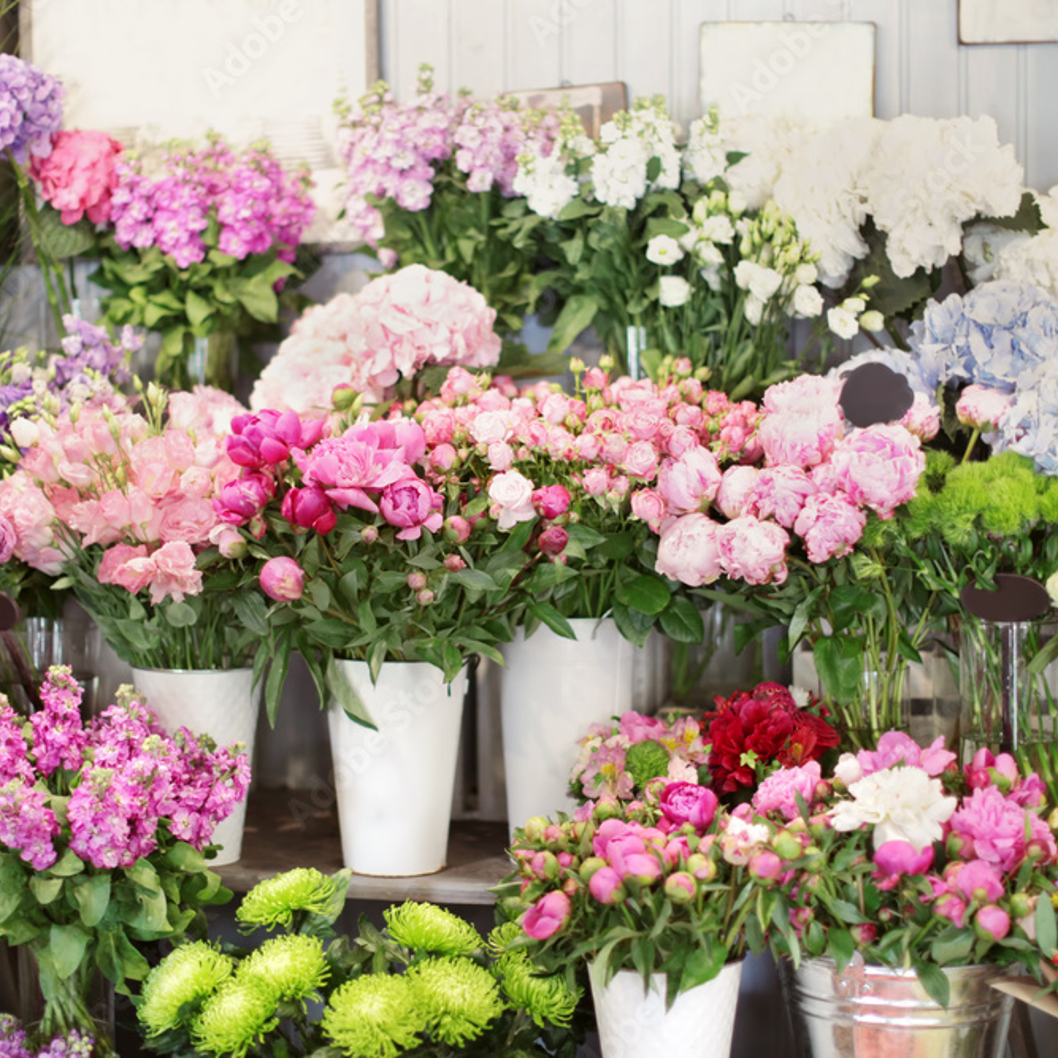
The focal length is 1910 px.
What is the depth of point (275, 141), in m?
2.774
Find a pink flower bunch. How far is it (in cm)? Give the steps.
Location: (922, 839)
Edge pixels: (754, 798), (1055, 874)
Span in pixels = sqrt((1055 - 754)^2 + (874 - 798)^2) = 310 px
True span ≈ 32.6 cm
Depth = focal length * true span / span in pixels = 1910 * 32.6 / 310 = 200.9 cm
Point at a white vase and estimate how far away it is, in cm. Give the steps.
Location: (559, 708)
Edge pixels: (508, 825), (595, 621)
Span in pixels = sqrt((595 - 508)^2 + (825 - 621)^2) = 222 px
True span ≈ 27.9 cm
Depth = focal length * true span / span in pixels = 1910 * 27.9 / 222 = 240.0 cm
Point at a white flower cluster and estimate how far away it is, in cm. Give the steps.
Location: (866, 181)
Edge pixels: (686, 162), (1019, 197)
Span in pixels = sqrt((1019 - 686)^2 + (197 - 162)^2) = 335 px
True span ≈ 42.3 cm
Depth = focal length * true span / span in pixels = 1910 * 42.3 / 335 = 241.2 cm
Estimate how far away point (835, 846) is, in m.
2.026
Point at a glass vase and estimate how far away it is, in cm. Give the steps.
Location: (1011, 700)
Edge pixels: (977, 617), (1052, 803)
Span in pixels = sqrt((1052 - 977)^2 + (803 - 617)^2) = 201 px
True span ≈ 23.7 cm
Depth = focal length * true span / span in pixels = 1910 * 23.7 / 201 = 225.2 cm
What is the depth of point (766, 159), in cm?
250.3
